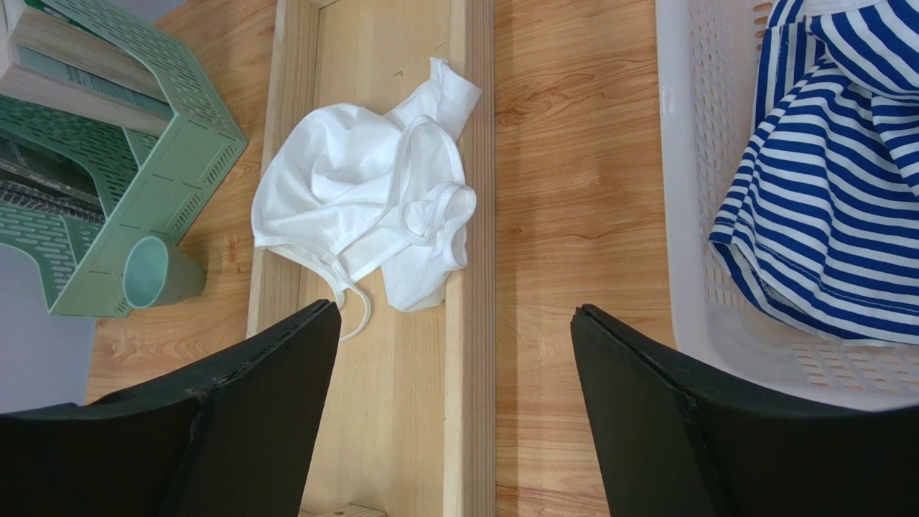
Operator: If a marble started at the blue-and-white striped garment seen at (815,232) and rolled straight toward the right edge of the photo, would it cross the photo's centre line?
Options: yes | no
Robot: no
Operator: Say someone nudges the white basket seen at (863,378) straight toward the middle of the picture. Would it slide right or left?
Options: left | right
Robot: left
